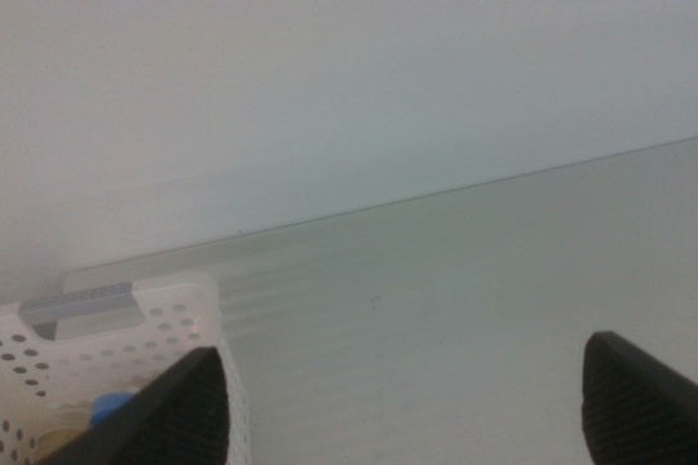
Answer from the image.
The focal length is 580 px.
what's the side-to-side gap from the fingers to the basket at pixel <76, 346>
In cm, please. Left 22.2 cm.
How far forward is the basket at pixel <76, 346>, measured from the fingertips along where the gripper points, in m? Approximately 0.254 m.
